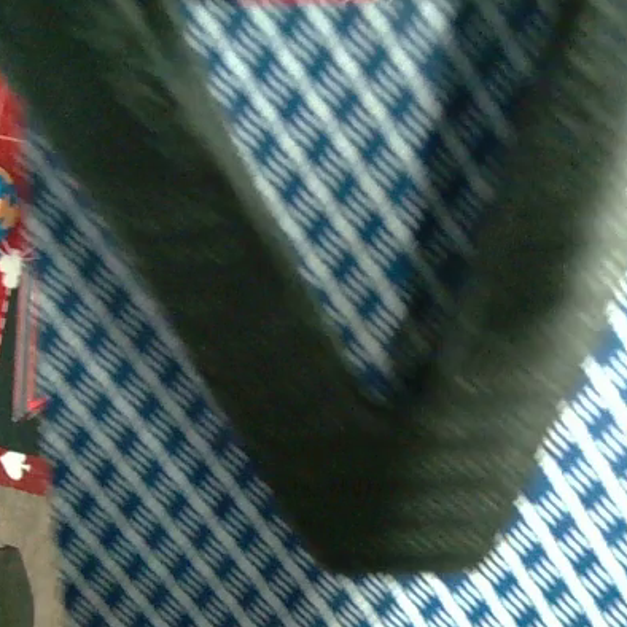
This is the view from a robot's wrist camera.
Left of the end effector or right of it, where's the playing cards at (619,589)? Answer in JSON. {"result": "right"}
